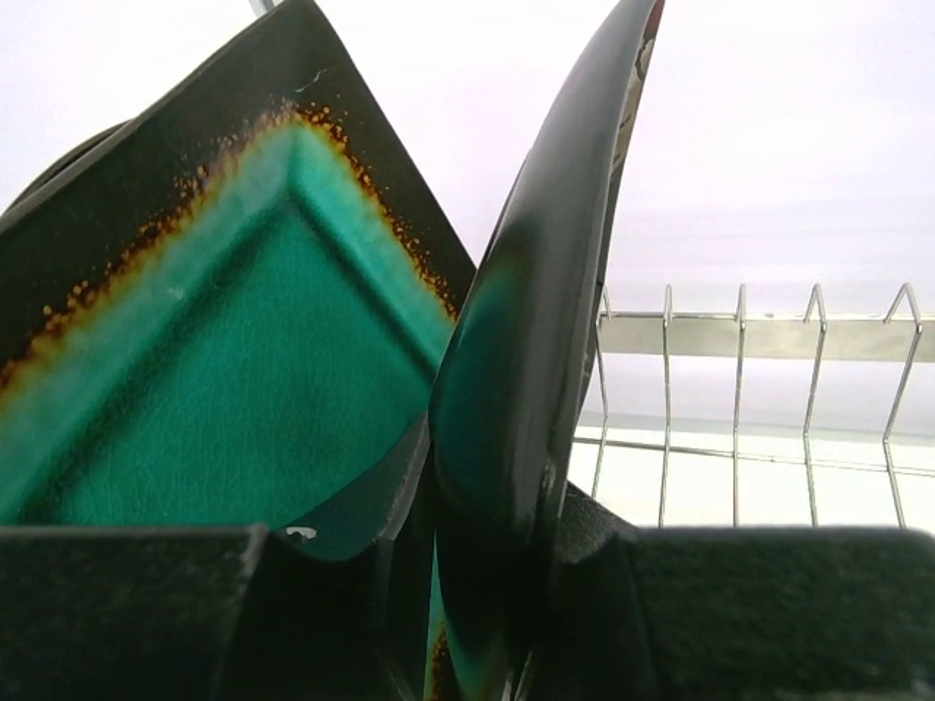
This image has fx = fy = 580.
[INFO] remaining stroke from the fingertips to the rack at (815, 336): 0.085 metres
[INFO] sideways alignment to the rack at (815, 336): right by 0.154 metres
